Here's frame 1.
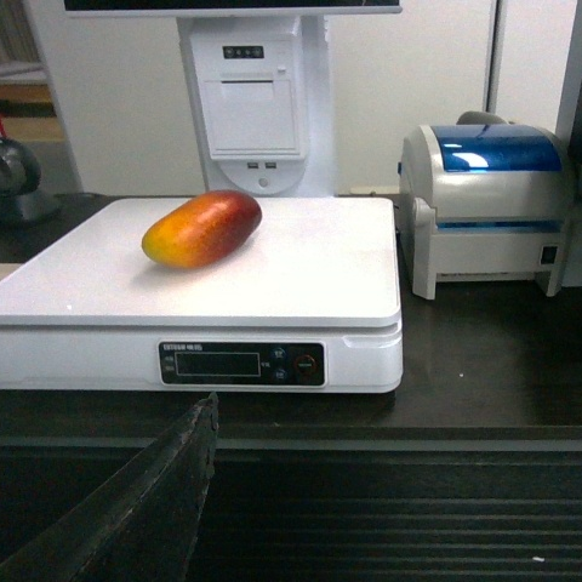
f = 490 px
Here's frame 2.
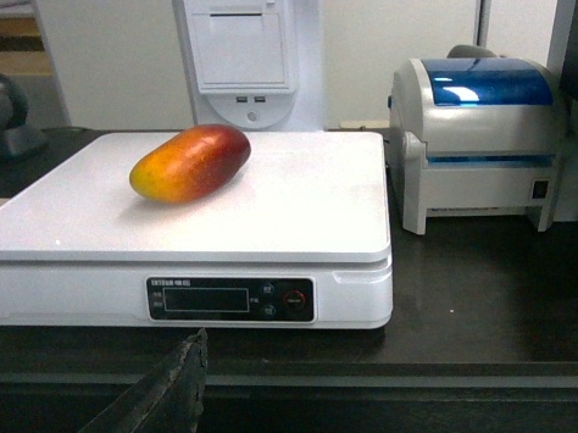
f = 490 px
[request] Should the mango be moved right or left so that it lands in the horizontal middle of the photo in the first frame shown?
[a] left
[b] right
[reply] b
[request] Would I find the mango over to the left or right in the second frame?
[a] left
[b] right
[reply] a
